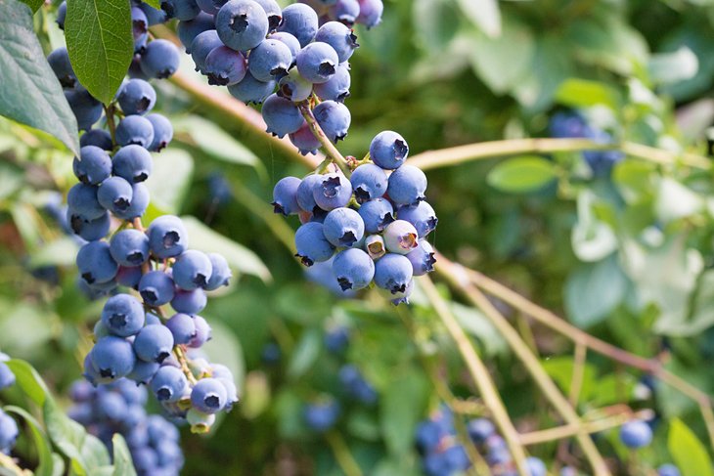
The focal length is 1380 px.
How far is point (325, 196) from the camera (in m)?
0.45
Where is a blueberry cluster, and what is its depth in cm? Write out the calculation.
Location: (365, 219)
Edge pixels: (285, 178), (433, 258)
Span in the image = √((433 − 285)² + (258 − 178)²) = 168 px
Actual span ≈ 5.6 cm
Distance = focal length × actual span / span in the image = 1380 × 5.6 / 168 = 46.0 cm
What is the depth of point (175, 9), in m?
0.47
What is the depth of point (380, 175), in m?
0.46
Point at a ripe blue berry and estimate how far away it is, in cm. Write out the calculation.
Location: (353, 269)
Edge pixels: (334, 257), (371, 281)
Span in the image = √((371 − 334)² + (281 − 257)²) = 44 px
Actual span ≈ 1.4 cm
Distance = focal length × actual span / span in the image = 1380 × 1.4 / 44 = 43.9 cm
